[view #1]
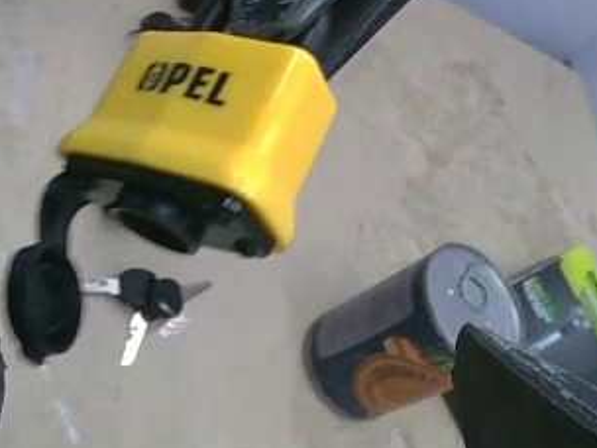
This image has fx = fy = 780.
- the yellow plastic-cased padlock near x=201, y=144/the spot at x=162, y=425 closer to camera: The yellow plastic-cased padlock near x=201, y=144
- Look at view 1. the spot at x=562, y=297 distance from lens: 586 mm
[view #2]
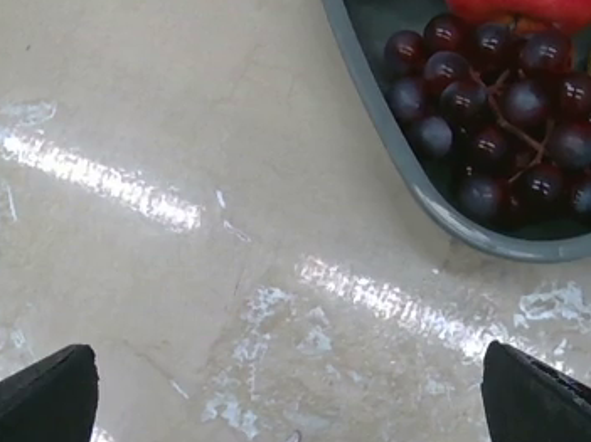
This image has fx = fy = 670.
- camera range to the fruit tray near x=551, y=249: 261 mm
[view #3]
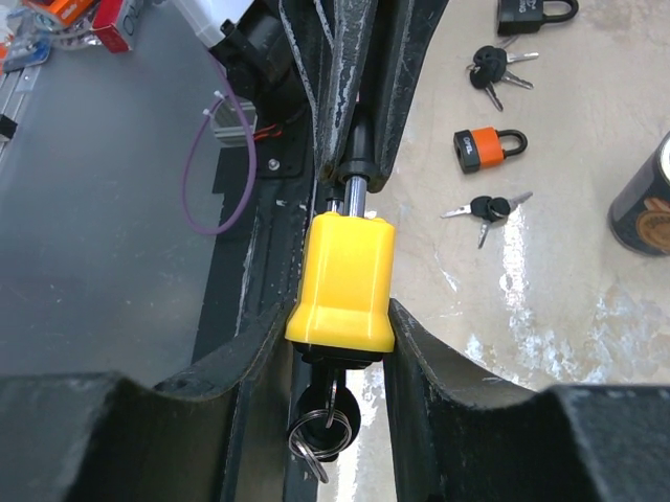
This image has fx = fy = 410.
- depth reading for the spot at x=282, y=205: 483 mm
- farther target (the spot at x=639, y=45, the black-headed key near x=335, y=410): The spot at x=639, y=45
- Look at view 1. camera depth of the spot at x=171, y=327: 430 mm
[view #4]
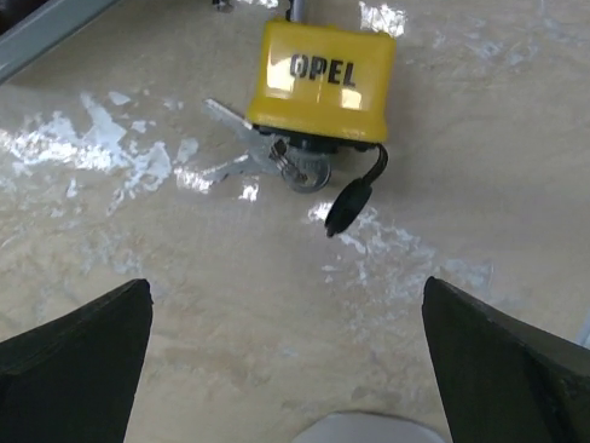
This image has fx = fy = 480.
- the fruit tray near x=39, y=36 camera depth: 120 mm
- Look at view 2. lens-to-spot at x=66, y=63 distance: 367 mm
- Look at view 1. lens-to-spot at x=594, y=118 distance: 885 mm
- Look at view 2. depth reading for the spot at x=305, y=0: 361 mm
